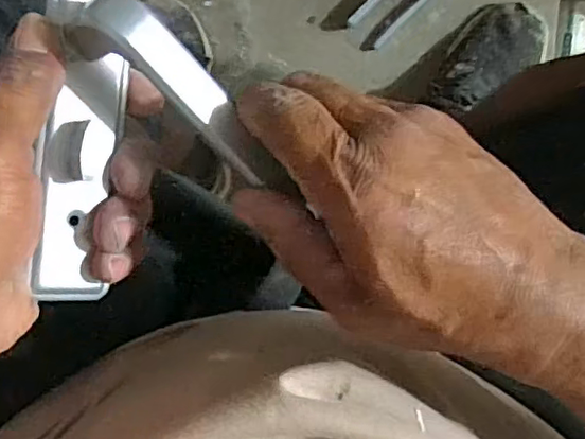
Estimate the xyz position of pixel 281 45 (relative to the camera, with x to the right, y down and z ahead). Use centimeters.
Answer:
(-1.5, -24.2, 88.8)

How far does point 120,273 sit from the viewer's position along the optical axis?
27.5 centimetres

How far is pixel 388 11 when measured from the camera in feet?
2.722

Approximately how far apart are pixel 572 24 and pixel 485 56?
15.5 cm

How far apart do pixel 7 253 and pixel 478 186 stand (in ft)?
0.567

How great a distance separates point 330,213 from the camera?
229mm

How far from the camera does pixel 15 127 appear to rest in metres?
0.228

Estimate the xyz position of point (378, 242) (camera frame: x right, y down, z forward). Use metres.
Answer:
(0.029, 0.007, 0.223)

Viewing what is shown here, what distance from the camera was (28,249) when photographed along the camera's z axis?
24.1 cm

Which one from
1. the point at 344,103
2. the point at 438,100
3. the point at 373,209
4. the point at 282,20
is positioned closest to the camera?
the point at 373,209

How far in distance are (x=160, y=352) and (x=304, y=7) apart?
2.008ft

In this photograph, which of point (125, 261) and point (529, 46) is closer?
point (125, 261)

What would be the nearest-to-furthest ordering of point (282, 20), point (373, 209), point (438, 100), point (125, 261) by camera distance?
1. point (373, 209)
2. point (125, 261)
3. point (438, 100)
4. point (282, 20)

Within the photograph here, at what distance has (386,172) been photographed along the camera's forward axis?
224 mm

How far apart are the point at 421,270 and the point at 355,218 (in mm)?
29

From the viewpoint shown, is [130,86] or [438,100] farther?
[438,100]

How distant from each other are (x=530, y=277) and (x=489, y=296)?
0.016 meters

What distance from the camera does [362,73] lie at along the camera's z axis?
33.96 inches

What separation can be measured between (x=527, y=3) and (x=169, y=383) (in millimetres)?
680

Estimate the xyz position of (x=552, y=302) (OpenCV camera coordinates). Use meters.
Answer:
(0.090, 0.028, 0.233)

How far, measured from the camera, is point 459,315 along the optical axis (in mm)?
235

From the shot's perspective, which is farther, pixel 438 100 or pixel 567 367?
pixel 438 100

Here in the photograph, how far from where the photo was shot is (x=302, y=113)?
0.780 ft
